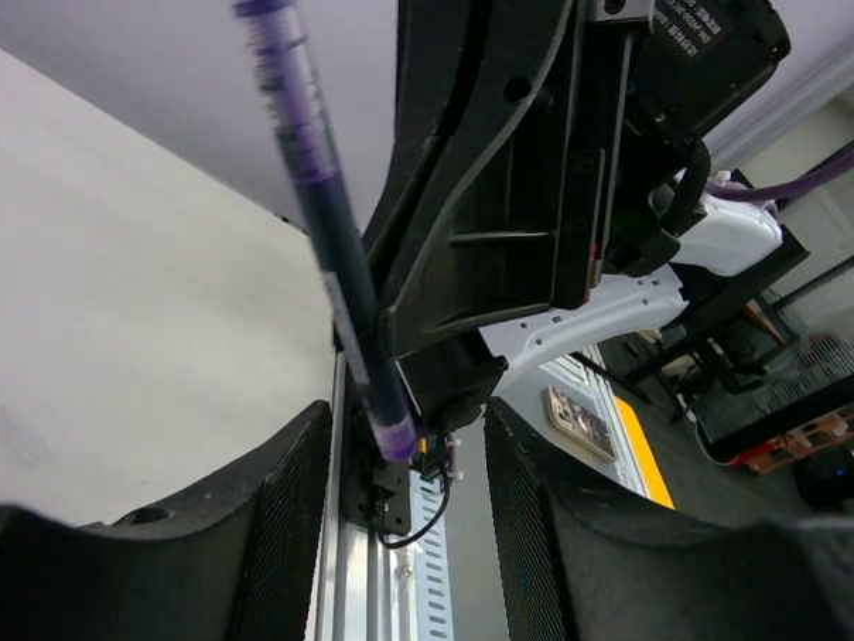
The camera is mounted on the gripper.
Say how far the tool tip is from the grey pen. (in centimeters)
9.2 cm.
